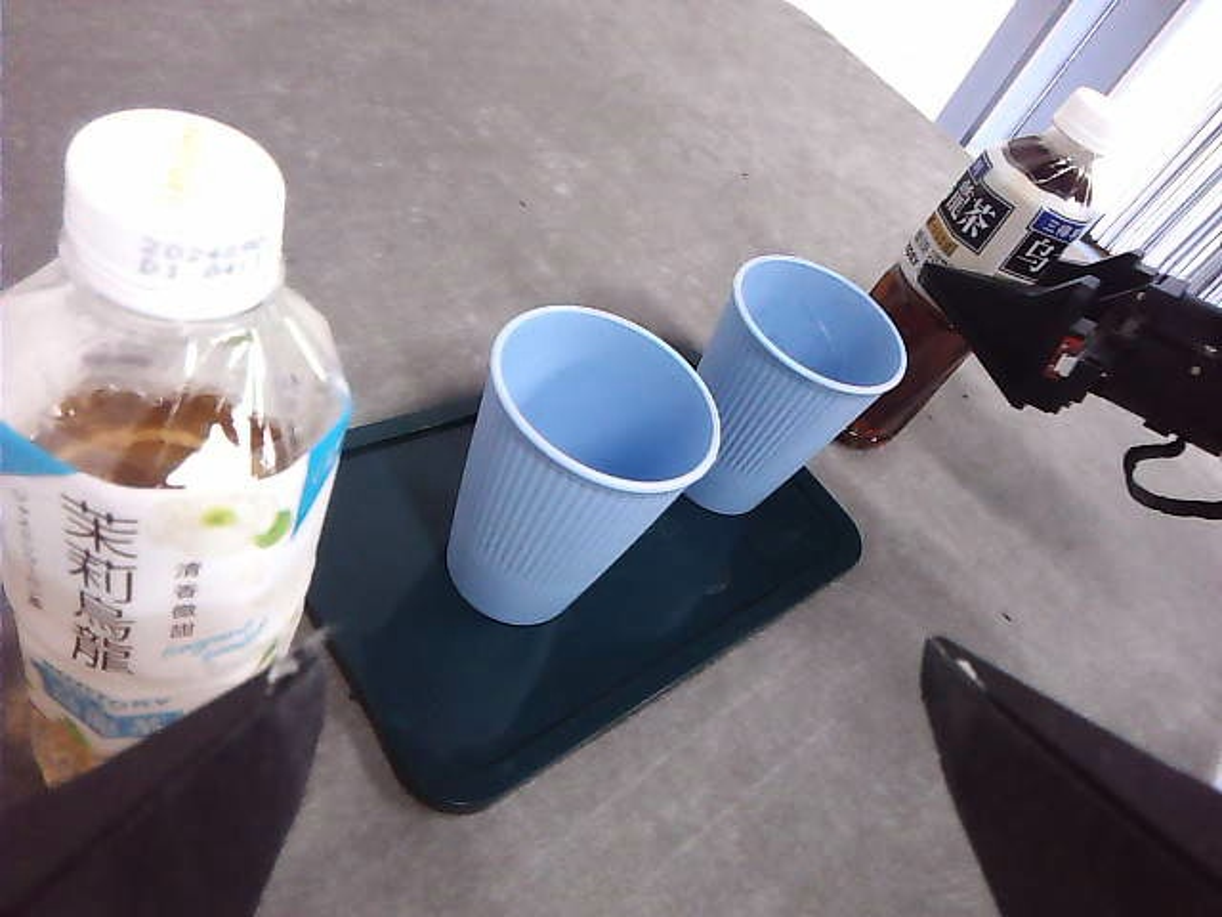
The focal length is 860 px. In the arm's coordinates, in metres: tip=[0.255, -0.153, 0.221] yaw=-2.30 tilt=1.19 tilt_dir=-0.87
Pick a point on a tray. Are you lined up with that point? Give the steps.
Tray: at (573, 709)
Going straight down, the gripper lands: below the image
Offset right in the image ≈ 0.042 m
Offset up in the image ≈ 0.106 m
Image right, in the arm's axes = (cos(yaw), sin(yaw)) = (cos(-2.30), sin(-2.30)) = (-0.666, -0.746)
Image up, in the arm's axes = (-sin(yaw), cos(yaw)) = (0.746, -0.666)
Move = offset right × image right + offset up × image up = 0.042 × (-0.666, -0.746) + 0.106 × (0.746, -0.666) = (0.051, -0.102) m
Goal = tip + move = (0.255, -0.153) + (0.051, -0.102) = (0.306, -0.255) m
Length of the move = √(0.051² + (-0.102)²) = 0.114 m
Lined up (within 0.02 m)? 0.114 ≥ 0.02, so no
